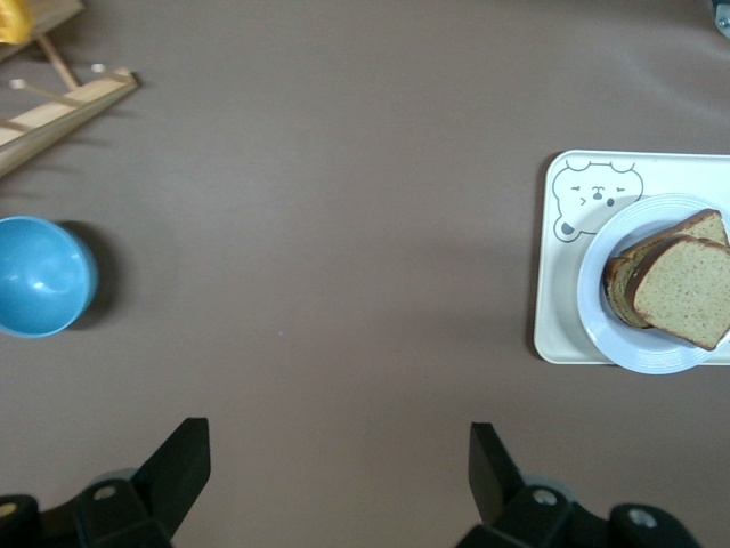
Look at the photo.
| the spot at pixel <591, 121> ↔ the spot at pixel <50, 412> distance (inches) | 30 |
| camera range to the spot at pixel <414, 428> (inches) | 23 |
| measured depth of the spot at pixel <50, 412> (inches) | 22 |
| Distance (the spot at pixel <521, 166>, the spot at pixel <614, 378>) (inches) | 12 |
